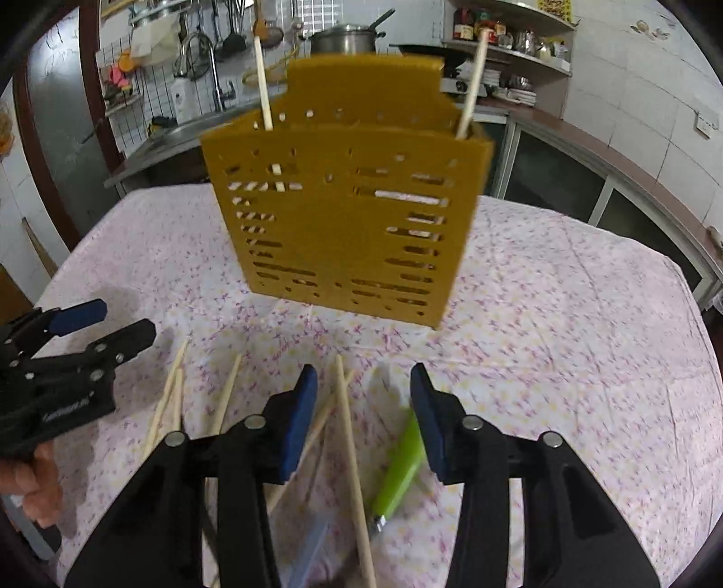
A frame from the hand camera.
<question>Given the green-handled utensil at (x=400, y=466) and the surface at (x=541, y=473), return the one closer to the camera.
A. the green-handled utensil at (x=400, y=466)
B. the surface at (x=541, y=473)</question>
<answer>B</answer>
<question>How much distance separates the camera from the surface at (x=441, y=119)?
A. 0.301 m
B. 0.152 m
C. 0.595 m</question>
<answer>B</answer>
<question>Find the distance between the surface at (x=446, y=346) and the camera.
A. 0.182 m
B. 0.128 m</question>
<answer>A</answer>
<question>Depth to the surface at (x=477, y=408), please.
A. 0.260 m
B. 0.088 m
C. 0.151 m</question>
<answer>C</answer>
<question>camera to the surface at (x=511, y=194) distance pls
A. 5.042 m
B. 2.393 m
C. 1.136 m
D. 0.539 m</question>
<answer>C</answer>
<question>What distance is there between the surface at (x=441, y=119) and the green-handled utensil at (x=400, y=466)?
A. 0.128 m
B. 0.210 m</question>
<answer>B</answer>
